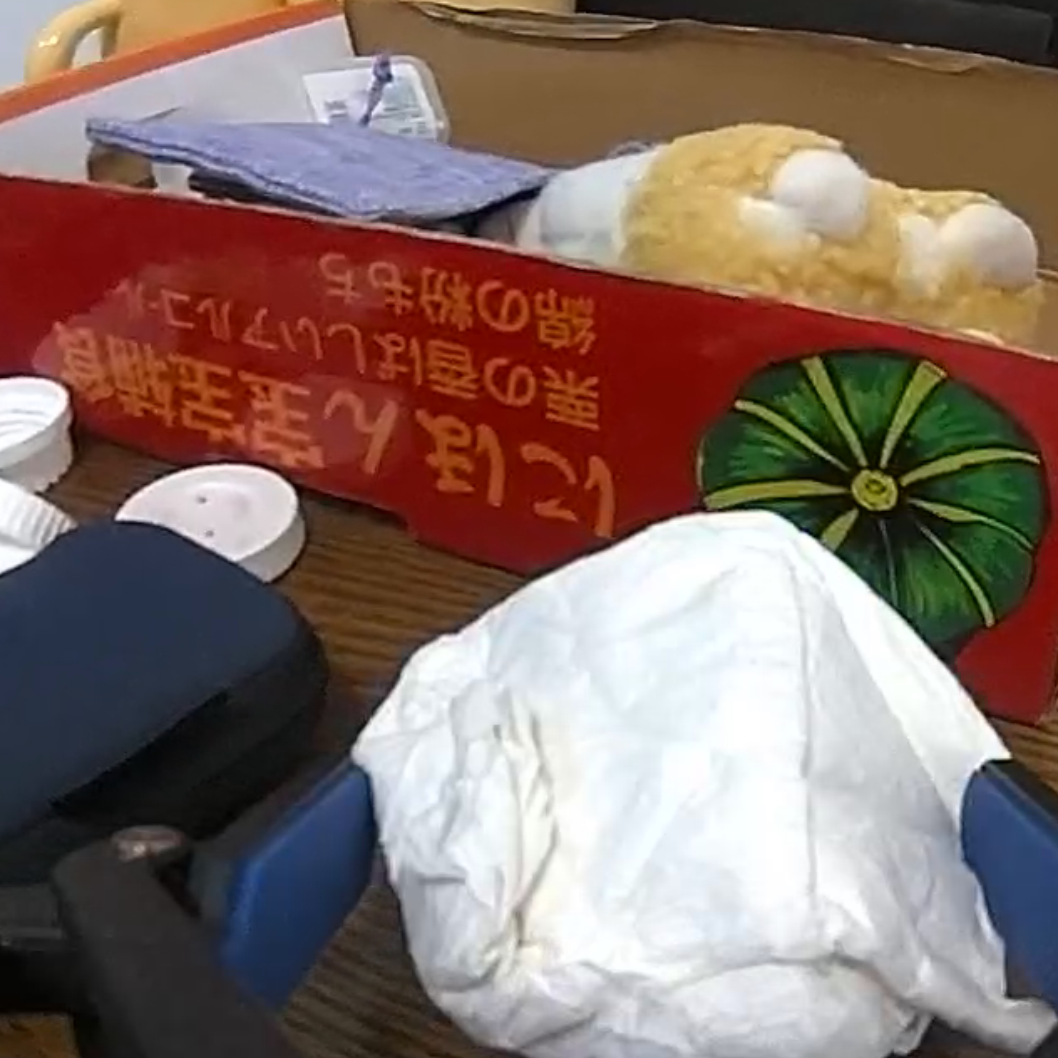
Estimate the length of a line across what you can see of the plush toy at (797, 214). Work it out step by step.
Real span ~ 11.3 cm
Edges: (564, 172), (1037, 259)
Span in the image = sqrt((1037 - 564)**2 + (259 - 172)**2) = 481 px
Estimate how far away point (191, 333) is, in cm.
25.1
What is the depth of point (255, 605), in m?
0.18
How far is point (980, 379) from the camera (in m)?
0.18
